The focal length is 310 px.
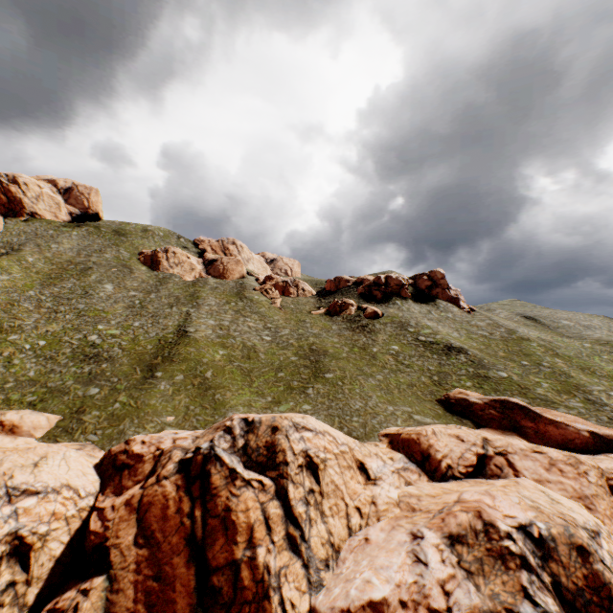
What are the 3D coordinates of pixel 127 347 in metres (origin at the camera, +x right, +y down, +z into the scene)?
(-24.79, 5.65, 42.53)

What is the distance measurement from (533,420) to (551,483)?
857 centimetres

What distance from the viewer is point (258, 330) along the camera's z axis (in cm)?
5253

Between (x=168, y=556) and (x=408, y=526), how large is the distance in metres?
13.4

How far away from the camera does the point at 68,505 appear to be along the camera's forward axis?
60.0ft

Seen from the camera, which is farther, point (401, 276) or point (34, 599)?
point (401, 276)

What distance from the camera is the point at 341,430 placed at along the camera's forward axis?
97.2ft

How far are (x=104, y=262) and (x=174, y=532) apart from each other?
65438mm

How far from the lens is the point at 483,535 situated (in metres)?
15.3

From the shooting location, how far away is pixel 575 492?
2200 cm

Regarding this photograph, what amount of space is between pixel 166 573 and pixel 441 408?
29.7 meters

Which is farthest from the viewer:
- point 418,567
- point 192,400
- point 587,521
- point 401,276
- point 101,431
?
point 401,276

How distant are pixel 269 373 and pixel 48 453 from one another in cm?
2362

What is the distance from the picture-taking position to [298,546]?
54.6 ft

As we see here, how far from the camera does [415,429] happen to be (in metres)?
27.3

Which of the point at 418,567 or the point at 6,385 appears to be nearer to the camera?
the point at 418,567

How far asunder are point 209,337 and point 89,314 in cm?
2047

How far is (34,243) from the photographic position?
65312mm

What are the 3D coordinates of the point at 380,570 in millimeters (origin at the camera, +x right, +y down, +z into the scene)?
(3487, 12396, 14398)

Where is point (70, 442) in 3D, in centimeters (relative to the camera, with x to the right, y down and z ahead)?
(-2058, 1181, 2672)

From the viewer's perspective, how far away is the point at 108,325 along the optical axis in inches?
1858

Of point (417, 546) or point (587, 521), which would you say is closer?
point (417, 546)

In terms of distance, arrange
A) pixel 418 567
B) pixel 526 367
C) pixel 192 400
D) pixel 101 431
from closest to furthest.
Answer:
pixel 418 567 → pixel 101 431 → pixel 192 400 → pixel 526 367
